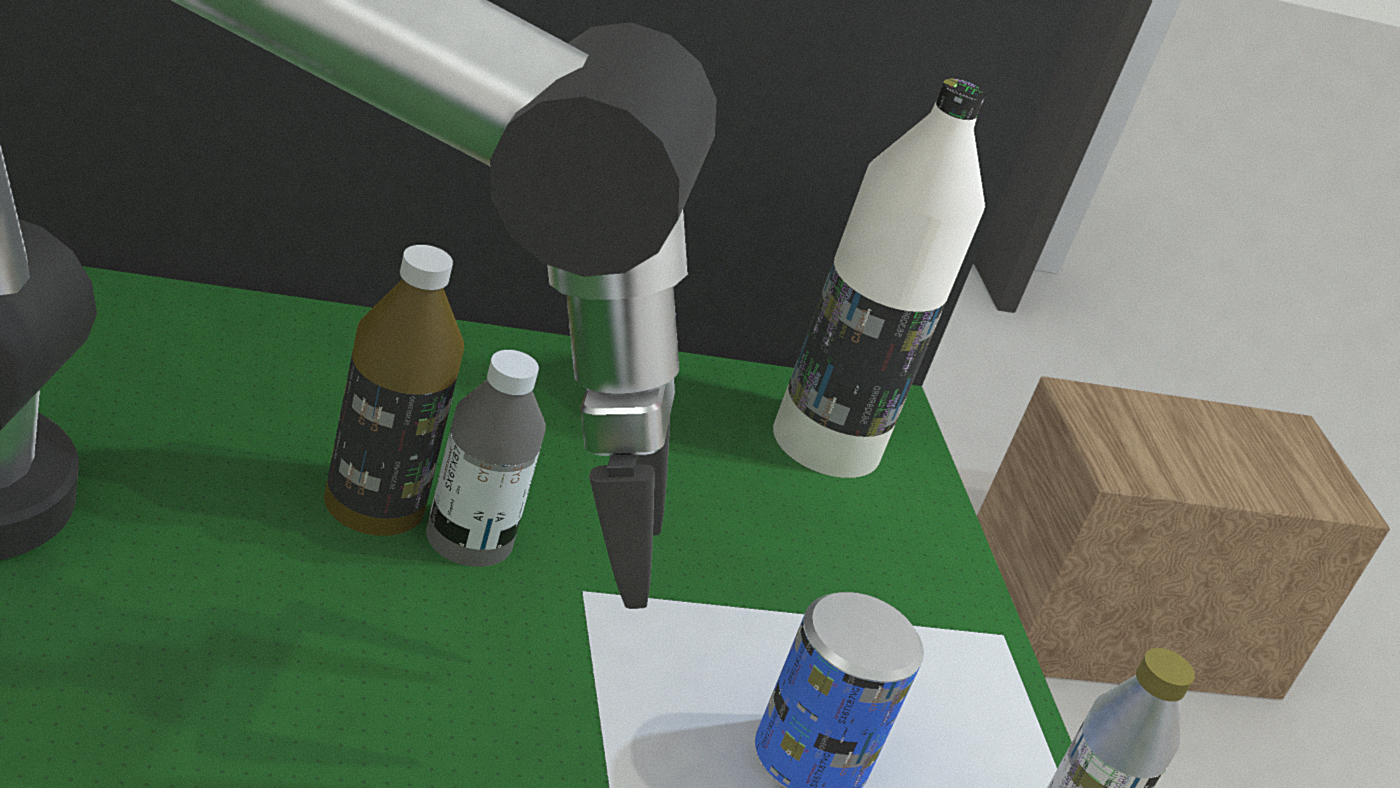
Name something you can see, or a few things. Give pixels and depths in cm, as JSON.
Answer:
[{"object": "can", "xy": [838, 692], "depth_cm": 102.8}]

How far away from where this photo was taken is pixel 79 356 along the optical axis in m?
1.235

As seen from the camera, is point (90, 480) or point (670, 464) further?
point (670, 464)

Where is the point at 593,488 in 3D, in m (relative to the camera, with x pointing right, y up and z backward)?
(-0.056, -0.050, -0.942)

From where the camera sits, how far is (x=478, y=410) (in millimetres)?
1115

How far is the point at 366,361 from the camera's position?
1101 millimetres

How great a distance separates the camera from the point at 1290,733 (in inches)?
108.23

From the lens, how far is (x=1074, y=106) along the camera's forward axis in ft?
11.140

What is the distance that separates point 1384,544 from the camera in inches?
129.14

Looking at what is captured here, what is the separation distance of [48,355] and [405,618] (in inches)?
10.45

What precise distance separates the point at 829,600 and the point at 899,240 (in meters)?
0.305

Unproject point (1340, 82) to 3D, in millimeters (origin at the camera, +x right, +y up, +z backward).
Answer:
(1936, 941, -5398)

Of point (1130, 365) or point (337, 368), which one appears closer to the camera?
point (337, 368)

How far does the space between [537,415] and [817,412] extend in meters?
0.284

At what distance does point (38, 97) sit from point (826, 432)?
0.617 meters

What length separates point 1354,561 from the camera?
2.644m

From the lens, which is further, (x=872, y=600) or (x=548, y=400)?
(x=548, y=400)

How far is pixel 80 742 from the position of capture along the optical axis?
3.170ft
